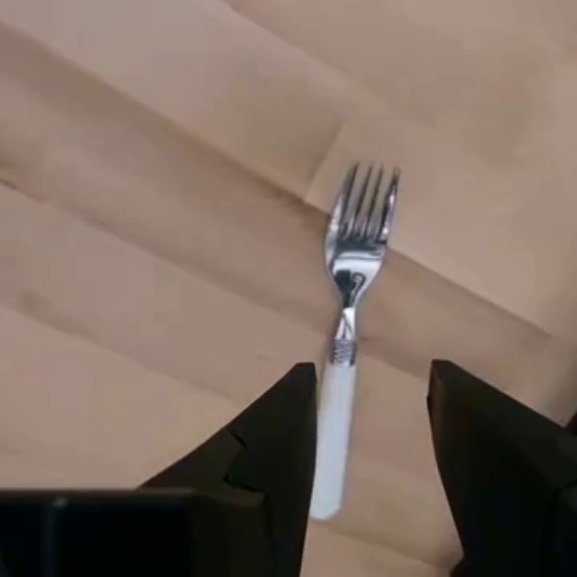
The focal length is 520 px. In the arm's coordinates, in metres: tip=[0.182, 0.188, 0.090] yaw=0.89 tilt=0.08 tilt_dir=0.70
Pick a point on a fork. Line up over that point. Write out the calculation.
Fork: at (363, 209)
Where the gripper would land: (336, 243)
Offset right in the image ~ 0.011 m
Offset up in the image ~ 0.014 m
Image right, in the arm's axes = (cos(yaw), sin(yaw)) = (cos(0.89), sin(0.89)) = (0.629, 0.777)
Image up, in the arm's axes = (-sin(yaw), cos(yaw)) = (-0.777, 0.629)
Move = offset right * image right + offset up * image up = 0.011 * (0.629, 0.777) + 0.014 * (-0.777, 0.629) = (-0.004, 0.017) m
Target = tip + move = (0.182, 0.188) + (-0.004, 0.017) = (0.178, 0.205) m
Distance to move = sqrt((-0.004)**2 + 0.017**2) = 0.017 m
Already lined up (within 0.02 m)? 0.017 < 0.02, so yes
